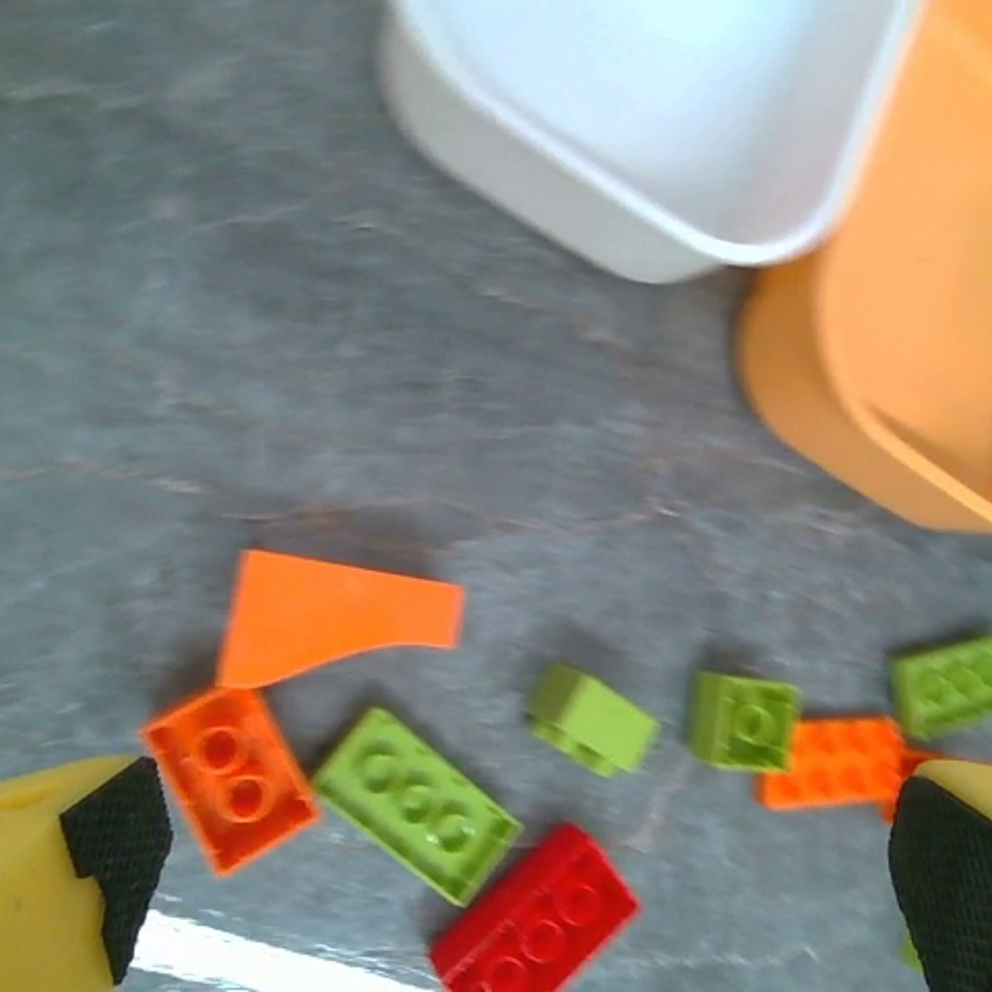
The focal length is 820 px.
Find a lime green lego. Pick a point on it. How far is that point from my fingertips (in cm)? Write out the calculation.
Where the fingertips would meet: at (529, 798), depth ≈ 9.4 cm
Lime green lego: at (385, 780), depth ≈ 25.5 cm
Ahead = object depth - fingertip depth = 25.5 - 9.4 = 16.1 cm
Right of the fingertips ≈ -4.3 cm
Down from the fingertips ≈ 5.4 cm
Distance = √(ahead² + right² + down²) = √(16.1² + (-4.3)² + 5.4²) = 17.5 cm
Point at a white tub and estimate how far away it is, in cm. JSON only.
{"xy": [678, 139], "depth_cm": 31.6}
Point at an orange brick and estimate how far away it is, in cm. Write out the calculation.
Pixel: (844, 759)
Edges: (829, 721), (833, 805)
Span in pixels = √((833 - 829)² + (805 - 721)²) = 84 px
Actual span ≈ 3.2 cm
Depth = focal length · actual span / span in pixels = 820 · 3.2 / 84 = 31.2 cm
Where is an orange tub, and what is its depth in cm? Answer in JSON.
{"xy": [972, 356], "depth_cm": 36.5}
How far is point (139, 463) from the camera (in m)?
0.245
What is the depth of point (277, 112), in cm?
26.5
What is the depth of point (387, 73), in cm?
26.6
